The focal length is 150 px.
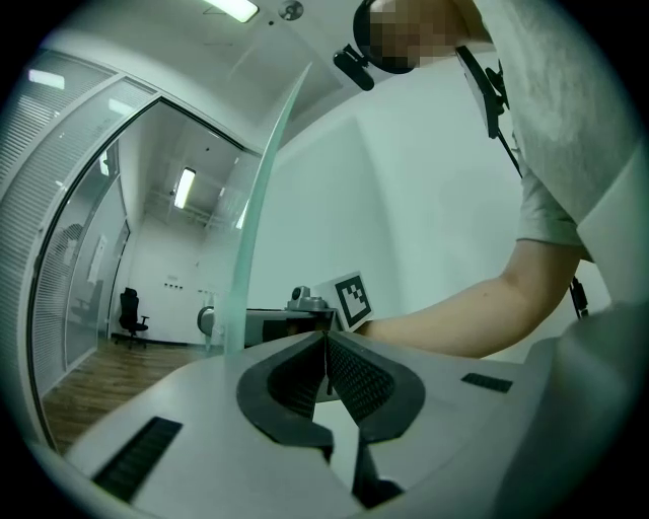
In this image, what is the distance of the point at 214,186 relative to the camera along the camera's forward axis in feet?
8.606

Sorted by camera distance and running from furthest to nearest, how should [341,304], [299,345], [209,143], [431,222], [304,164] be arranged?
[209,143], [304,164], [431,222], [341,304], [299,345]

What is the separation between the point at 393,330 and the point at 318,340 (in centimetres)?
12.5

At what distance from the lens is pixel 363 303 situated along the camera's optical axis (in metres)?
0.189

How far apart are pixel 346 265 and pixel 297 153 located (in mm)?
960

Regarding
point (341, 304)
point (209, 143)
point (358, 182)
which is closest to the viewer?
point (341, 304)

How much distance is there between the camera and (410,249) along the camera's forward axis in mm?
420

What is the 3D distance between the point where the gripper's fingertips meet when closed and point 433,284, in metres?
0.383

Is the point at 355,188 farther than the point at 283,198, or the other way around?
the point at 283,198

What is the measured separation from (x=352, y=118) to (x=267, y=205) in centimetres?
80.9

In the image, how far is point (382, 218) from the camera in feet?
1.623

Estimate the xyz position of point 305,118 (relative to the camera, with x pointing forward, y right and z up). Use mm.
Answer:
(1539, -229, 1790)

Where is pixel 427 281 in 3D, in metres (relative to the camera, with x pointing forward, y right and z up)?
(0.372, 0.285, -0.063)

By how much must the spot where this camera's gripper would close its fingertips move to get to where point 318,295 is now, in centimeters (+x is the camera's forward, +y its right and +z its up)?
(6.5, -1.4, 1.0)

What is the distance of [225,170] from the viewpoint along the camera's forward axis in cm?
239.2

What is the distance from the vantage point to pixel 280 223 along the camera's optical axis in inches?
32.88

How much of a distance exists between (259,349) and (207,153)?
337.4cm

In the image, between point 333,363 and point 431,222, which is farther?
point 431,222

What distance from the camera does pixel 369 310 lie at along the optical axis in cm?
19.3

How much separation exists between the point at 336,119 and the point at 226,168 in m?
2.538

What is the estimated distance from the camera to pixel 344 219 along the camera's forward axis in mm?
587

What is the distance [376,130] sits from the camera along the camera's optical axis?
615mm

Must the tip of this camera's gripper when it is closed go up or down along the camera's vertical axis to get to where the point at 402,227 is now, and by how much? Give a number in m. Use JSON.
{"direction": "up", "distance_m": 0.151}

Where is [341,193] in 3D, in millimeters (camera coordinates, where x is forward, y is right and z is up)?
(633, 76, 285)

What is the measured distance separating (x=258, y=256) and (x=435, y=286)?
87.7cm

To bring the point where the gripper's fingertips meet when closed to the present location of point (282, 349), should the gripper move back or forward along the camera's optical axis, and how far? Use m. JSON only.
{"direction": "back", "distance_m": 0.032}

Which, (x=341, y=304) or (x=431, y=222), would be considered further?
(x=431, y=222)
